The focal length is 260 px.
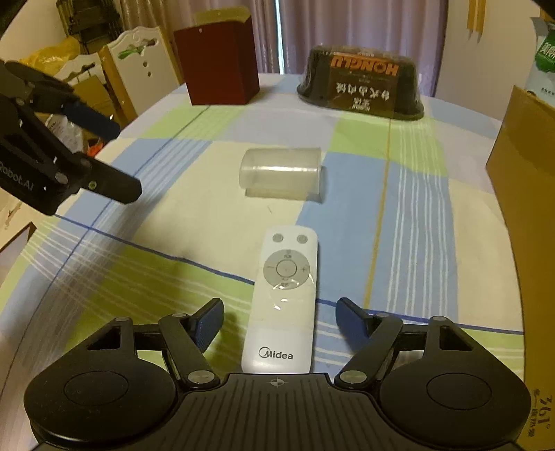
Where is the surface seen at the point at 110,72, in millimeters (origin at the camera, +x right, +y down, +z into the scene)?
(-609, -617, 654)

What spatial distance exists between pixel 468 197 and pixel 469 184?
26 mm

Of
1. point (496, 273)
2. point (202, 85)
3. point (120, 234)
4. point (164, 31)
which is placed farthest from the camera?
point (164, 31)

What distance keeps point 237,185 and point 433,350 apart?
0.224 meters

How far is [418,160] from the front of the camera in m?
0.261

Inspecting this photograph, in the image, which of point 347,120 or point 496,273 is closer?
point 496,273

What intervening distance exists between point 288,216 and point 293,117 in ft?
0.618

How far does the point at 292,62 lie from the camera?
112.9 cm

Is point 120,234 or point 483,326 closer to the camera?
point 483,326

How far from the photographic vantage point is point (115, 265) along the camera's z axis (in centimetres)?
20.1

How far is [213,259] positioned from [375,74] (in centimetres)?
32.1

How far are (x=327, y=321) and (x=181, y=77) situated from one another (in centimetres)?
127.9

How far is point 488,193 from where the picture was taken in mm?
224

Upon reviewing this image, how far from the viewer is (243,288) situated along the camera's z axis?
7.16 inches

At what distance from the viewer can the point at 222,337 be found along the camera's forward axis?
160 mm

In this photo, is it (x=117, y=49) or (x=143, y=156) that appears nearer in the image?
(x=143, y=156)

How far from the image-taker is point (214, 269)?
193 millimetres

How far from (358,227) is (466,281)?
0.342 ft

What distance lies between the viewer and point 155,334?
7.9cm

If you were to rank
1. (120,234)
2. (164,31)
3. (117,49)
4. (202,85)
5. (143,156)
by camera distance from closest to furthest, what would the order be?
1. (120,234)
2. (143,156)
3. (202,85)
4. (117,49)
5. (164,31)

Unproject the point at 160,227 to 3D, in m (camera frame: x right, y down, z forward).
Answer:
(-0.108, -0.012, 0.224)

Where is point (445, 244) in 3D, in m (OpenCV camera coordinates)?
(0.145, 0.004, 0.189)

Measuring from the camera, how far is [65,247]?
0.722ft
